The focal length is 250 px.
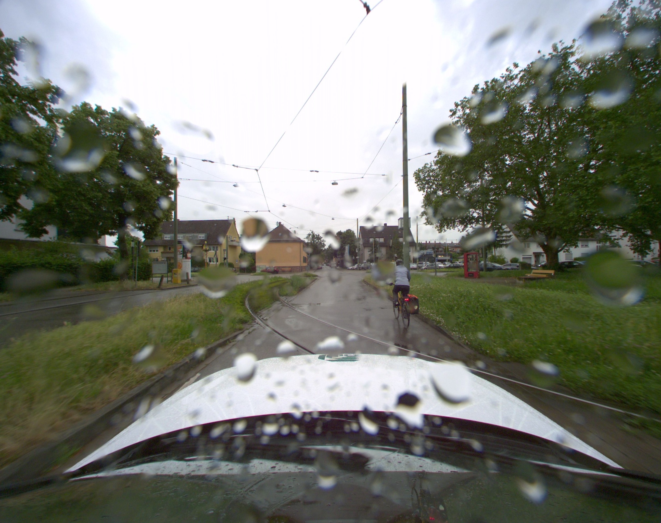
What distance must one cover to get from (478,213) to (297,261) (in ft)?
122

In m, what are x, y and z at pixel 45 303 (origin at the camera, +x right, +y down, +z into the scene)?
(-12.48, 1.84, 10.67)

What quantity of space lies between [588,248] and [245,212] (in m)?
78.3

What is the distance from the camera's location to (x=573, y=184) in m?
15.5

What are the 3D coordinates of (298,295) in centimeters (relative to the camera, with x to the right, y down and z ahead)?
(-181, 175, 1223)

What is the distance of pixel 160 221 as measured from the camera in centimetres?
1713

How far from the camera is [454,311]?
19.7 feet

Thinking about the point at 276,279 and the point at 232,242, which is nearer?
the point at 276,279

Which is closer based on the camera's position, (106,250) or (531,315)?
(531,315)

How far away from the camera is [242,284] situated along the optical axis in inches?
646

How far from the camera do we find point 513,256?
61.4 m

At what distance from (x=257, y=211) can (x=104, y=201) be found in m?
8.67

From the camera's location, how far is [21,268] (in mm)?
15487

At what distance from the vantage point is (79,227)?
51.4ft

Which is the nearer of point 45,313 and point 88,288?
point 45,313

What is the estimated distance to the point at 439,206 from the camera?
19830mm

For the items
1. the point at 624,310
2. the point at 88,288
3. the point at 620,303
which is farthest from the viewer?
the point at 88,288

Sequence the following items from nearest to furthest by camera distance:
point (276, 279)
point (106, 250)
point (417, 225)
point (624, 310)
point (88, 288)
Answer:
point (624, 310) → point (88, 288) → point (276, 279) → point (106, 250) → point (417, 225)

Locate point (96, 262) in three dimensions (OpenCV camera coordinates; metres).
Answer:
(-19.69, 0.23, 20.41)

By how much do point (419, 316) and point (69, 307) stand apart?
530 inches

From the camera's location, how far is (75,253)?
20.2 metres

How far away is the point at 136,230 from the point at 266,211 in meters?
10.8

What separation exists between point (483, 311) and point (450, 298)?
145 centimetres
